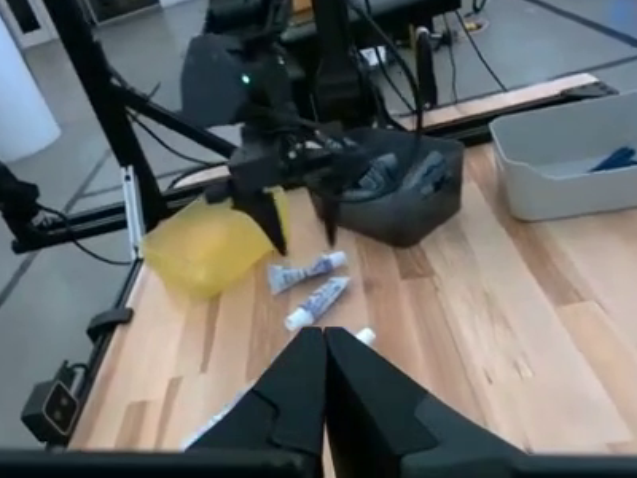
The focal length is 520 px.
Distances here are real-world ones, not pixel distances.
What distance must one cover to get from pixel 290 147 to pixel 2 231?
3.49 metres

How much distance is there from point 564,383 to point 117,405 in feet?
1.42

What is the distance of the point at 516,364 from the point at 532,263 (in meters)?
0.15

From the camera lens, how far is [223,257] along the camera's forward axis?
65.0 cm

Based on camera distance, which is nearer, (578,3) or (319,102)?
(319,102)

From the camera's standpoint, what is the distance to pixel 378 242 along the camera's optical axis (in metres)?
0.67

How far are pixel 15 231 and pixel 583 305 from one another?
87.6 cm

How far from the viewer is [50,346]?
214.1cm

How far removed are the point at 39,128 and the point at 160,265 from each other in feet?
13.72

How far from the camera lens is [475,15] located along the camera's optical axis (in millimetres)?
4626

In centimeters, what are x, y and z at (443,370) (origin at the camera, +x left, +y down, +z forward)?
(-11.4, 12.1, 48.2)

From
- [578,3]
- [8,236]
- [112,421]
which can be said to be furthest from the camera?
[578,3]

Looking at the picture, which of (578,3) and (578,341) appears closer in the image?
(578,341)

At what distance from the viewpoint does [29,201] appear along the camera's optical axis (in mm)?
874

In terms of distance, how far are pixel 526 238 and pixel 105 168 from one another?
3580 millimetres

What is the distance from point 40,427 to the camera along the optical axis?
47.9 cm

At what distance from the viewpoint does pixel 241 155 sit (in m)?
0.49

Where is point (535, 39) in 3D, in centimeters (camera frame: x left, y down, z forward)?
(-151.6, -140.1, 382.2)

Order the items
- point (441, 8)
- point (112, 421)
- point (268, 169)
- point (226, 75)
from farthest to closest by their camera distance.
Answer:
1. point (441, 8)
2. point (112, 421)
3. point (268, 169)
4. point (226, 75)

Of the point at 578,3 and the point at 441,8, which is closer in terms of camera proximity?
the point at 441,8

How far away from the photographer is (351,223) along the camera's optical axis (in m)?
0.69

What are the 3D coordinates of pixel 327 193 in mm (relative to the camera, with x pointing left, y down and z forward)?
(-8, -46, 532)

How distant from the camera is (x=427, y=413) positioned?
0.07 meters
